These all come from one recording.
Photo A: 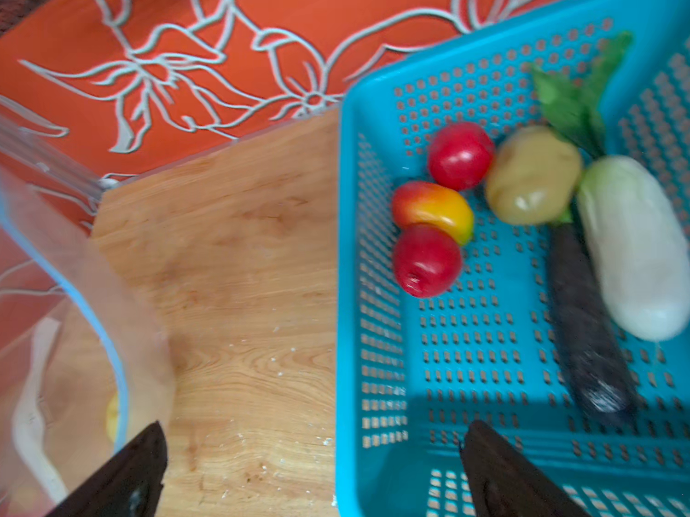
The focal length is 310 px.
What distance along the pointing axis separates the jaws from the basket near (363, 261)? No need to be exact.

17 cm

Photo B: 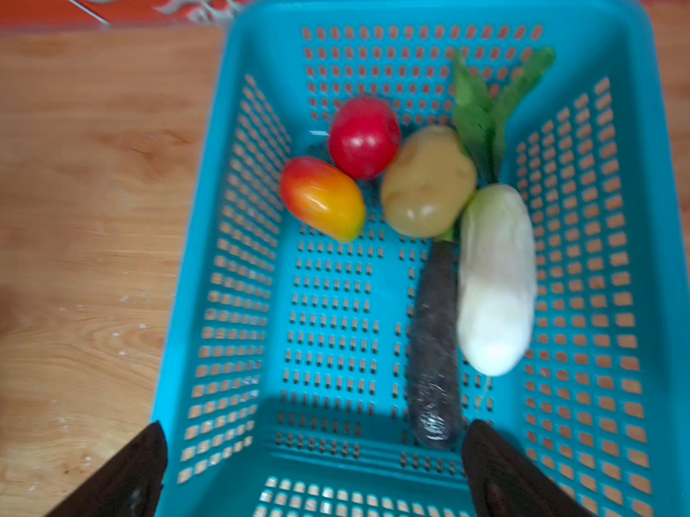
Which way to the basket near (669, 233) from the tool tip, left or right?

right

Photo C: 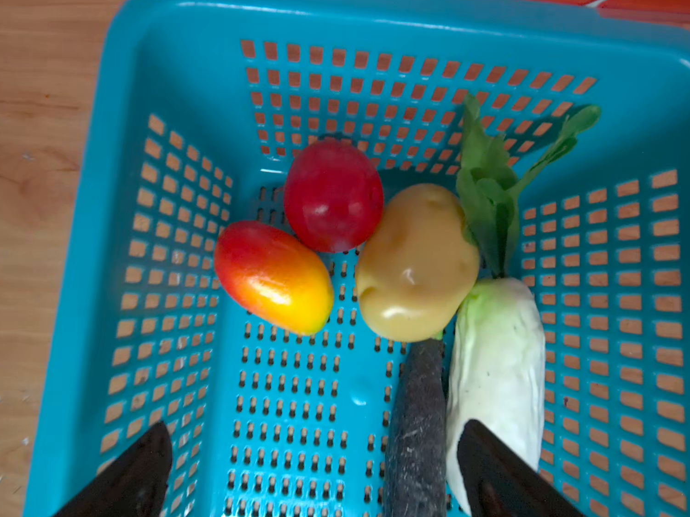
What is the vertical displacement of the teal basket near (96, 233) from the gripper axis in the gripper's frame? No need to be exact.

up 4 cm

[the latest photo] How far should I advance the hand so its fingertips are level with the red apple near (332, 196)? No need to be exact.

10 cm

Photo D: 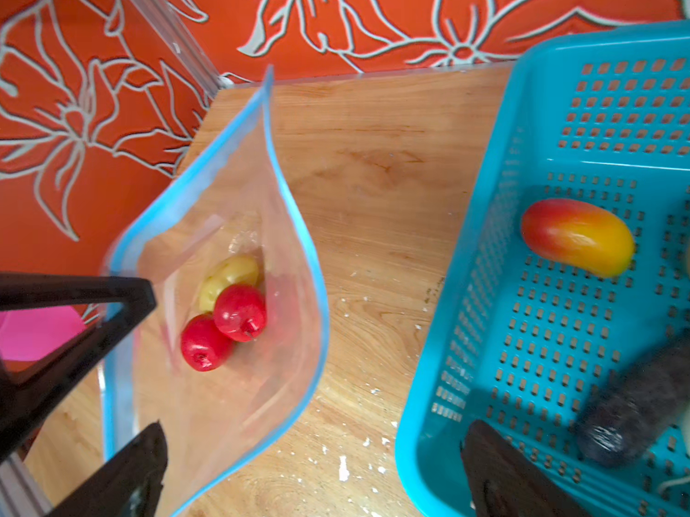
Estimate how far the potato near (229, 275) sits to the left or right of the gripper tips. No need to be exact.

left 10 cm

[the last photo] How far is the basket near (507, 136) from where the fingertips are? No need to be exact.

26 cm

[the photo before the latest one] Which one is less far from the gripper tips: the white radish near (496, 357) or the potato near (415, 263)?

the potato

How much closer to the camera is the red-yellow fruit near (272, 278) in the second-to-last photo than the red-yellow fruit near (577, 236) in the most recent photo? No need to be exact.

8 cm

